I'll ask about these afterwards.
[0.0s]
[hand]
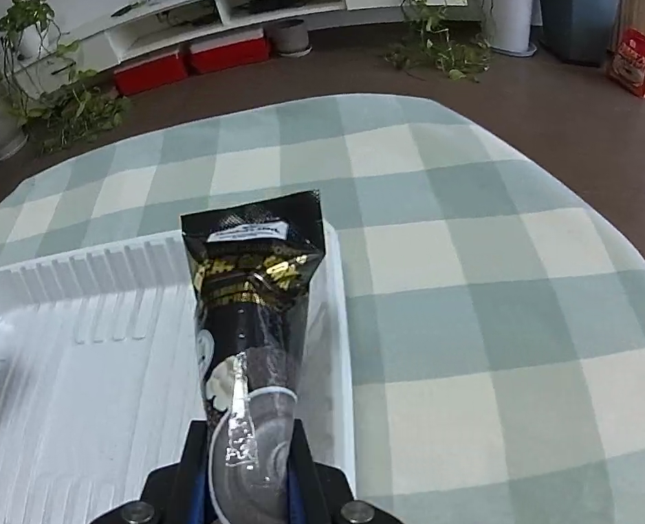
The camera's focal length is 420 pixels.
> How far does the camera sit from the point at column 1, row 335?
Roughly 23.9 centimetres.
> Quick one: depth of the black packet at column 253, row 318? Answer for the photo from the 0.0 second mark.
Roughly 10.8 centimetres.
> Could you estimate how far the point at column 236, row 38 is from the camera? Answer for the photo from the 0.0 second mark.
Roughly 169.2 centimetres.
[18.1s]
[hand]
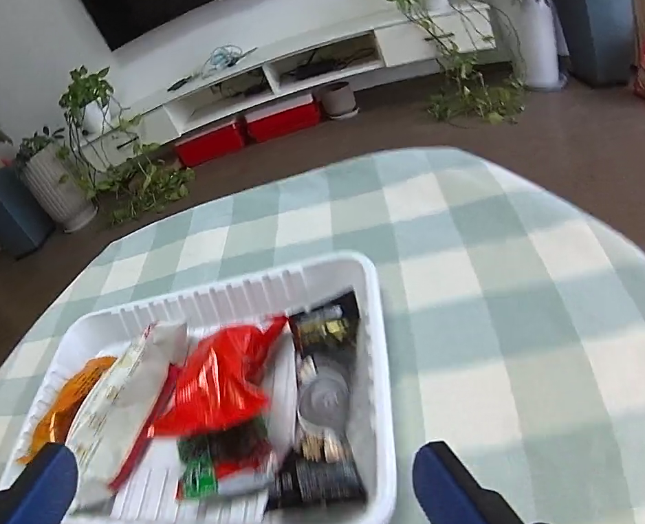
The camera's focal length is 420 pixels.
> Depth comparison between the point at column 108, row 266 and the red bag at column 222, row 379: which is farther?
The point at column 108, row 266.
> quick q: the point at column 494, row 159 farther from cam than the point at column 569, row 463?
Yep.
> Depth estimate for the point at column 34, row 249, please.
Roughly 209.9 centimetres.
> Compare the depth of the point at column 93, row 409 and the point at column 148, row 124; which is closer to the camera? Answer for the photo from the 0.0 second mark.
The point at column 93, row 409.
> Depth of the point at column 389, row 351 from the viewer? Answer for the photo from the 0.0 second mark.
Roughly 20.5 centimetres.
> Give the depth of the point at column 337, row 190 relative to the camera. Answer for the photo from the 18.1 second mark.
Roughly 41.9 centimetres.
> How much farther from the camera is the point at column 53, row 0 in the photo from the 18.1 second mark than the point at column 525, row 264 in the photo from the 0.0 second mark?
134.3 centimetres.
